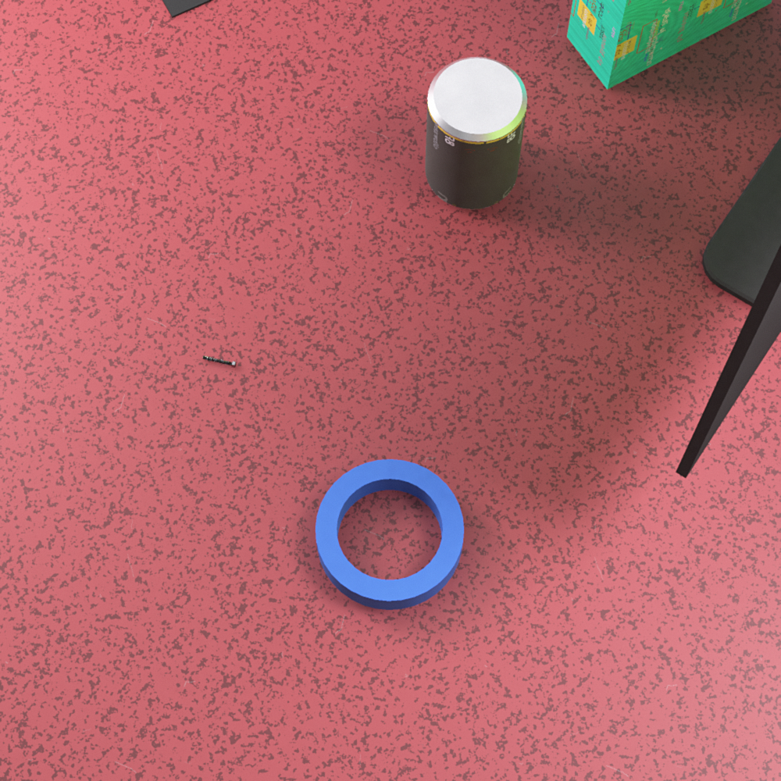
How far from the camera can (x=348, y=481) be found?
1.19 m

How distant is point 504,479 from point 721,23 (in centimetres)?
43.9

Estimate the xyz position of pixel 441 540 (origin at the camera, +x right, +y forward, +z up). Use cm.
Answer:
(3.7, 117.6, -10.7)

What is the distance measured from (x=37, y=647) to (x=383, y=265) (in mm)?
391

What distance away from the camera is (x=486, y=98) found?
4.002 feet

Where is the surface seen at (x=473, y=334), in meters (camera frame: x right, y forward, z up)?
(0.064, 1.266, 0.043)

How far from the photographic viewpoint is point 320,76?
1.36 m

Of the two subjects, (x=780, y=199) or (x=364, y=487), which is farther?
(x=780, y=199)

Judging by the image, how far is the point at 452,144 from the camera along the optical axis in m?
1.22

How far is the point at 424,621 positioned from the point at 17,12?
2.041 feet

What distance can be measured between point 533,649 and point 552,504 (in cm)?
11.0

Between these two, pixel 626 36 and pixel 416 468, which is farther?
pixel 626 36

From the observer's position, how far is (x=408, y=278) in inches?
50.58

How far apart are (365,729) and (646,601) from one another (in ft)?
0.72

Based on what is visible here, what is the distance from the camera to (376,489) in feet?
3.97

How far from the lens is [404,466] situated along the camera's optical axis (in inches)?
47.18

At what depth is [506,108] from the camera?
1.22m

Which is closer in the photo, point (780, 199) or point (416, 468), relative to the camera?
point (416, 468)

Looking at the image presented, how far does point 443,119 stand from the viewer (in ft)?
3.98

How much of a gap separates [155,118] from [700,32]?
0.45m

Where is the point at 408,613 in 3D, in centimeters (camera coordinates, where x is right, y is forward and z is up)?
(1.3, 118.0, -16.0)
